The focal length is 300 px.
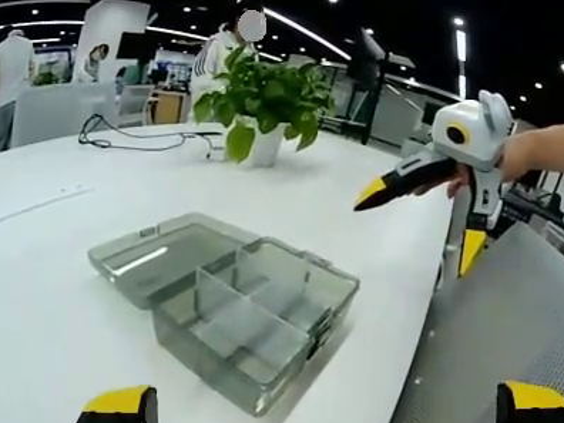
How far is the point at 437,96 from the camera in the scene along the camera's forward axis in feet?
16.29

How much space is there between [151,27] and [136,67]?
2.11m

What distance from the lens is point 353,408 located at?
190mm

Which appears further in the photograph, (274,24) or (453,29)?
(274,24)

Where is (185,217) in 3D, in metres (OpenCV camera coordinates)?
(-0.126, 0.005, 0.379)

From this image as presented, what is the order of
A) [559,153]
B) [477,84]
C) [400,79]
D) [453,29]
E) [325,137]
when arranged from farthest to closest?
[400,79]
[477,84]
[453,29]
[325,137]
[559,153]

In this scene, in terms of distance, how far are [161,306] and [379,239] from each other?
1.291ft

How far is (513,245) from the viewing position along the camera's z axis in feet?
0.92

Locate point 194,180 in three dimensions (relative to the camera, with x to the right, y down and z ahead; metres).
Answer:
(-0.183, -0.069, 0.609)

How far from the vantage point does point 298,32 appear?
512.0 cm

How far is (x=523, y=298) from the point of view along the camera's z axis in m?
0.20

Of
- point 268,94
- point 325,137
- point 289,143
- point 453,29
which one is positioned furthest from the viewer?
point 453,29

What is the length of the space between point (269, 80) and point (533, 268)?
0.67m

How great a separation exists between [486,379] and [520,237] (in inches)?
7.90

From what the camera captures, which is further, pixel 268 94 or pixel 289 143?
pixel 289 143

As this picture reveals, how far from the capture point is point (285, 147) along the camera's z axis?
1156mm

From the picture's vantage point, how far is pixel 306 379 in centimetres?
21.3

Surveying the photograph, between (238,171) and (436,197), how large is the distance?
2.286ft

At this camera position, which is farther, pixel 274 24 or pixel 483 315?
pixel 274 24

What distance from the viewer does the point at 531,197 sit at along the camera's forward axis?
2330mm

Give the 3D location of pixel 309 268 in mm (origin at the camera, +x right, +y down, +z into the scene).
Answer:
(28, 59, 305)

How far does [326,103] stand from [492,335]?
26.47 inches

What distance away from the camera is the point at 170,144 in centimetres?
89.2
